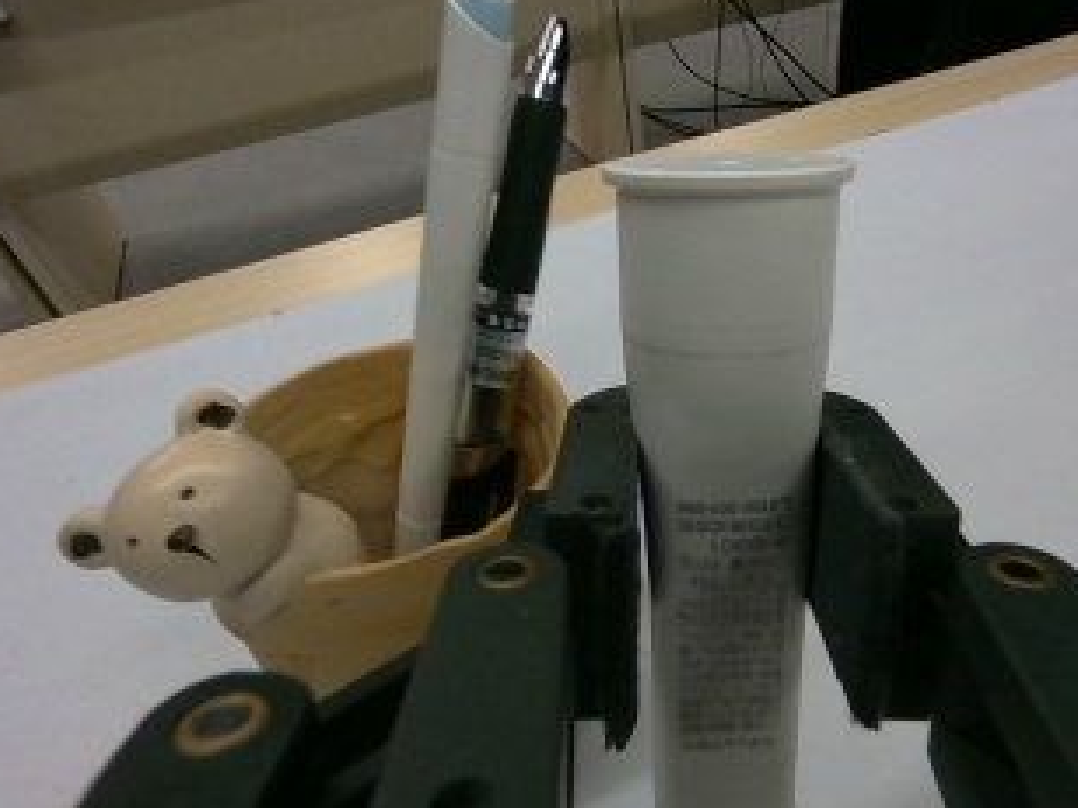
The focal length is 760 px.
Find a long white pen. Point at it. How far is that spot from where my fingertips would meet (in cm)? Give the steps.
Where the fingertips would meet: at (718, 449), depth ≈ 11.4 cm
Long white pen: at (470, 110), depth ≈ 14.1 cm
Forward = object depth − fingertip depth = 14.1 − 11.4 = 2.7 cm
Right of the fingertips ≈ -4.4 cm
Down from the fingertips ≈ -6.1 cm
Straight-line distance = √(forward² + right² + down²) = √(2.7² + (-4.4)² + (-6.1)²) = 8.0 cm
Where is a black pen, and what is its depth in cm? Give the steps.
Position in the image: (481, 487)
Opposite edges: (482, 275), (537, 282)
Apparent size = √((537 − 482)² + (282 − 275)²) = 55 px
Physical size ≈ 1.2 cm
Depth = focal length × physical size / apparent size = 760 × 1.2 / 55 = 16.6 cm
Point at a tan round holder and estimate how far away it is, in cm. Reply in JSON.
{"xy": [351, 620], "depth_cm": 13.3}
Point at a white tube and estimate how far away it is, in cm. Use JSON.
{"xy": [729, 218], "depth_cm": 7.7}
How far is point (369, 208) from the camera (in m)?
1.931
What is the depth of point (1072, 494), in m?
0.224
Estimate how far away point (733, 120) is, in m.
1.996
